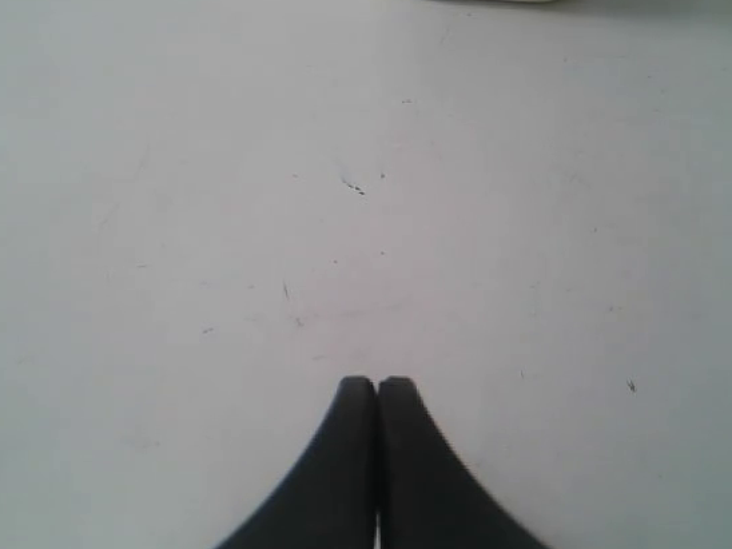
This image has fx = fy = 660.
- How much extra distance from the camera does the spot at pixel (59, 64) have compared with the spot at pixel (418, 259) (cm)?
- 8.9 cm
- How much extra distance from the camera does the spot at pixel (601, 168) have compared with the spot at pixel (174, 333) (cm)?
- 7.3 cm
- How far does the camera sit from the spot at pixel (587, 306) (cm)?
- 27.2 cm
- camera to the spot at pixel (456, 330) distance pls
Use cm.
- 26.2 cm
